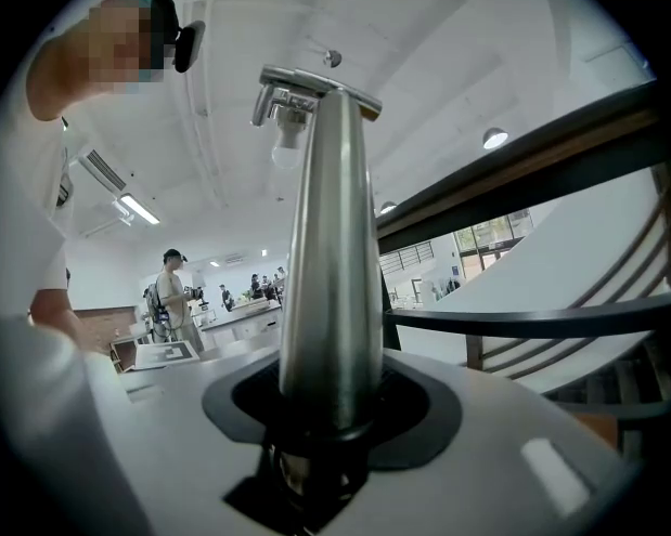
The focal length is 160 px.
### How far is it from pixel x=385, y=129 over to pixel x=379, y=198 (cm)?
258.6

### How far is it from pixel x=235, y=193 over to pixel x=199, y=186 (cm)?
87.1

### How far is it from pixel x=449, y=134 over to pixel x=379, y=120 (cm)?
178.7

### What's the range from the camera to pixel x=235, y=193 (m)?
3.382

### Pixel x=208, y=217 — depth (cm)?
360.9

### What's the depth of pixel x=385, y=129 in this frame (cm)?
279.9

